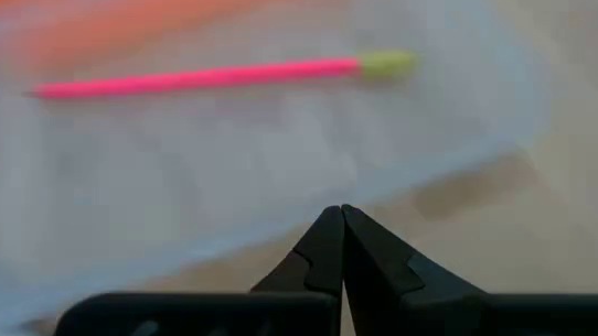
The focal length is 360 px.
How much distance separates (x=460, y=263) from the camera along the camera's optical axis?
128 millimetres

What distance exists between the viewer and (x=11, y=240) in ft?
0.519

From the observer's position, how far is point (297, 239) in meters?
0.139

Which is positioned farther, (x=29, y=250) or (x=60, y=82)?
(x=60, y=82)

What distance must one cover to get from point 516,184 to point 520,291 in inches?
1.59

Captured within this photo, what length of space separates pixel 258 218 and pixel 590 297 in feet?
0.394

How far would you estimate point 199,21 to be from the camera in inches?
8.04

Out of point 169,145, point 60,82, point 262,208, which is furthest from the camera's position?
point 60,82

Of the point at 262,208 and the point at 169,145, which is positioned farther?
the point at 169,145

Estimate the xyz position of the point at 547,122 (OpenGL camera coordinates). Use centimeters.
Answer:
(10.5, 1.9, -14.7)

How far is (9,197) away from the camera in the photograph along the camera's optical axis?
168 millimetres

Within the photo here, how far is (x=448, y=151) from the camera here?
0.147 metres

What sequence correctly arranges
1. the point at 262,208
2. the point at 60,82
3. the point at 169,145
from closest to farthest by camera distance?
the point at 262,208 → the point at 169,145 → the point at 60,82

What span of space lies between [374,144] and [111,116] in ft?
0.435

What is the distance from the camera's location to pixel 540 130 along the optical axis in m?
0.146

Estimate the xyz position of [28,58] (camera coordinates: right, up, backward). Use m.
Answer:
(-0.161, 0.065, -0.210)

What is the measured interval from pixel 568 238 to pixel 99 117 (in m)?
0.214

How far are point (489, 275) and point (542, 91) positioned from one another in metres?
0.088

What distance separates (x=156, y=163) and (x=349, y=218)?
0.355 ft

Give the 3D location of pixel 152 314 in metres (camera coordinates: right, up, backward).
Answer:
(-0.014, -0.014, -0.035)

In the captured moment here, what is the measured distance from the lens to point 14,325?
5.56 inches

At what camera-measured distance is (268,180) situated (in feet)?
0.503

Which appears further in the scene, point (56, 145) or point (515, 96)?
point (56, 145)
